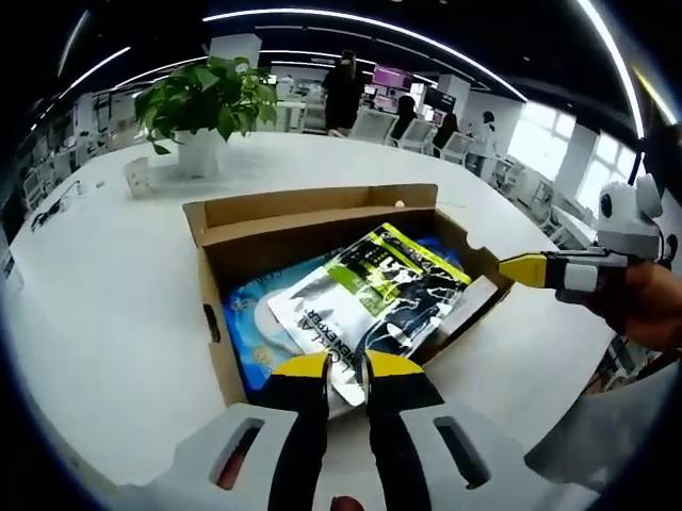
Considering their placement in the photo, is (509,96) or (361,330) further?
(509,96)

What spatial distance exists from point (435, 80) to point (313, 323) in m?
7.701

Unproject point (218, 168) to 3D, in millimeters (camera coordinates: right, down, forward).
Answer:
(-341, -223, 489)

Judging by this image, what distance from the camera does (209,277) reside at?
0.151 metres

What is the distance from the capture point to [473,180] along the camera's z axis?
91.0 cm

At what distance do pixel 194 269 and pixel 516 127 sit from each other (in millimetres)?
6425

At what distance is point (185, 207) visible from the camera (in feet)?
0.485

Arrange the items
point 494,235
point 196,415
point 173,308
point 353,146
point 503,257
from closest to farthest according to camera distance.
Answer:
point 196,415
point 173,308
point 503,257
point 494,235
point 353,146

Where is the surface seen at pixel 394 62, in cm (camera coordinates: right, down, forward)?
(131.4, -552.0, 464.4)

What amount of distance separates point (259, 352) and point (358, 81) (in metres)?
2.872

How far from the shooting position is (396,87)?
2668mm

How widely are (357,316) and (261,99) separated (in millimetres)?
523

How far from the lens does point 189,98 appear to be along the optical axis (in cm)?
27.3

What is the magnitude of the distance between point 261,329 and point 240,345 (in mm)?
25

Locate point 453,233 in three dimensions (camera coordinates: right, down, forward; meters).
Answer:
(0.137, -0.027, 0.275)

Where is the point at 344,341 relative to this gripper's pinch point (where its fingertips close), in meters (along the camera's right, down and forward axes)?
(-0.001, 0.019, 0.045)

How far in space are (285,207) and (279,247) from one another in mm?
154

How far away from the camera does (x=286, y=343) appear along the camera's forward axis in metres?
0.171

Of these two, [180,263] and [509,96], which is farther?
[509,96]

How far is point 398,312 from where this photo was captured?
0.185 m

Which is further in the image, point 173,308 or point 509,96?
point 509,96

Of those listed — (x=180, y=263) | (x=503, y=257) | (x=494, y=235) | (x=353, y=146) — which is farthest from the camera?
(x=353, y=146)

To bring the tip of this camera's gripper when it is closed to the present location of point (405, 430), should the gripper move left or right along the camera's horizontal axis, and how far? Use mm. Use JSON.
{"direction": "right", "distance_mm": 17}

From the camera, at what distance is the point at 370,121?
1.860 m

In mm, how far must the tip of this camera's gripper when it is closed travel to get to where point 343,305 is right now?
67

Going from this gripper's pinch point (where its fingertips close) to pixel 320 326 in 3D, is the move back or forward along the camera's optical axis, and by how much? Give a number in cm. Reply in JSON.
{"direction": "forward", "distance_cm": 5.5}

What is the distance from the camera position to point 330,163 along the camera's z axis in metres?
0.629
